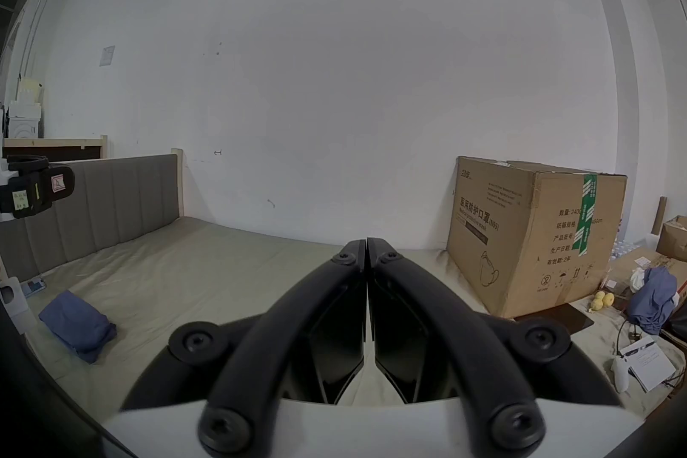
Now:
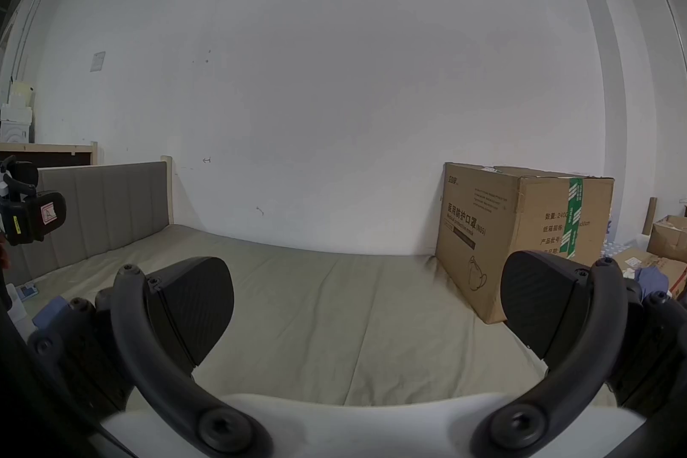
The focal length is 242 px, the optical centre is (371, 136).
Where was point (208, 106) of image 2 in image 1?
[219, 98]
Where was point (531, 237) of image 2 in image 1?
[544, 234]
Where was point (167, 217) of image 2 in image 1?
[177, 210]
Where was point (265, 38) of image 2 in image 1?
[277, 29]
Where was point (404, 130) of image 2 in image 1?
[417, 123]
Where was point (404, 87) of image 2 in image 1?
[418, 79]
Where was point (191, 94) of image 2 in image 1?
[201, 87]
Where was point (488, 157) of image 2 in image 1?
[501, 151]
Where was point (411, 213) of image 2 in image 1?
[423, 207]
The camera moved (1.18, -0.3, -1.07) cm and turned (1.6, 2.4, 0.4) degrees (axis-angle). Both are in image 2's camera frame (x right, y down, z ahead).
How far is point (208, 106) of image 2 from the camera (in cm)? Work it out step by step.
Match in image 1: (219, 98)
Lens distortion: too large to triangulate
Depth ≈ 111.2 cm
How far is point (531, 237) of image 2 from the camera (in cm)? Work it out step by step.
Match in image 1: (544, 234)
Lens distortion: too large to triangulate
Depth ≈ 58.3 cm
